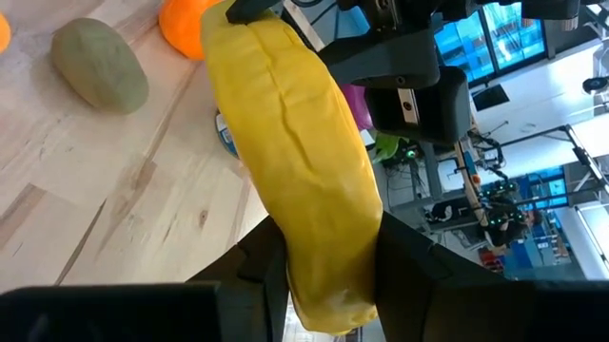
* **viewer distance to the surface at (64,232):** 20.1 centimetres
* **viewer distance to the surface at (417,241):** 7.5 centimetres
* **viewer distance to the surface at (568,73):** 343.8 centimetres
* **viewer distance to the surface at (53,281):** 18.9 centimetres
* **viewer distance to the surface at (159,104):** 29.4 centimetres
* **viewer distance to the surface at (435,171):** 330.8 centimetres
